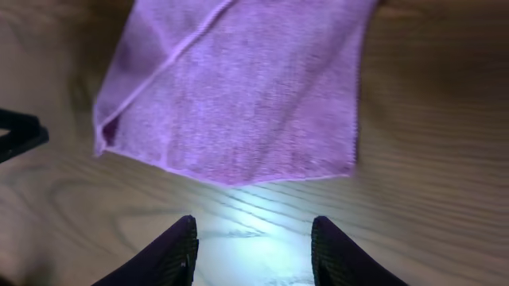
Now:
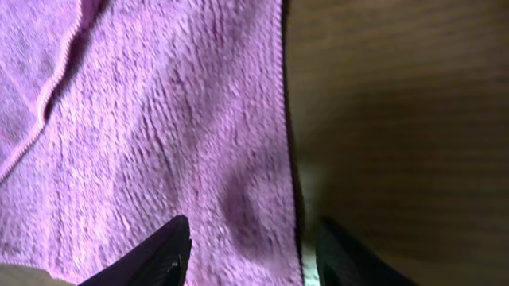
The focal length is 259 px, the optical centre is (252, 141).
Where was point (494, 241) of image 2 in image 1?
[444, 167]
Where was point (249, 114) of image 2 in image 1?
[332, 89]
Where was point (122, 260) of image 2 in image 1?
on the gripper
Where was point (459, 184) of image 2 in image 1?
[436, 140]
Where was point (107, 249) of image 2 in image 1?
[212, 160]
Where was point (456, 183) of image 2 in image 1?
[435, 140]
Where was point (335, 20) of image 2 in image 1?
[393, 47]
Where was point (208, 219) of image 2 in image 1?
[295, 146]
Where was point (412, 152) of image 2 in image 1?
[418, 123]
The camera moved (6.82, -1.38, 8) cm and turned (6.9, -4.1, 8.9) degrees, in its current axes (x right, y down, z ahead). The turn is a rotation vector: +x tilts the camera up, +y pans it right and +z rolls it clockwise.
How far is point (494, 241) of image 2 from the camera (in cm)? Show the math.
In image 1: (444, 167)
Lens distortion: small
Corrected for the turn = (444, 167) rotated by (-6.9, 4.1, -8.9) degrees = (482, 167)
Parallax in y = 167 - 241 = -74 px
Pixels from centre = 167 - 141 = 26 px
Depth = (focal length * move down - pixels from centre * move ahead) / parallax = (259 * (-1.38) - 26 * 8) / (-74) = (-357.42 - 208) / (-74) = -565.42 / (-74) = 7.6 cm
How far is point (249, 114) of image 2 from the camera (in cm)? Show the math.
In image 1: (332, 89)
Lens distortion: small
Corrected for the turn = (332, 89) rotated by (-6.9, 4.1, -8.9) degrees = (344, 107)
Parallax in x = 344 - 249 = 95 px
Pixels from centre = 344 - 252 = 92 px
Depth = (focal length * move right - pixels from centre * move ahead) / parallax = (259 * 6.82 - 92 * 8) / 95 = (1766.38 - 736) / 95 = 1030.38 / 95 = 10.8 cm
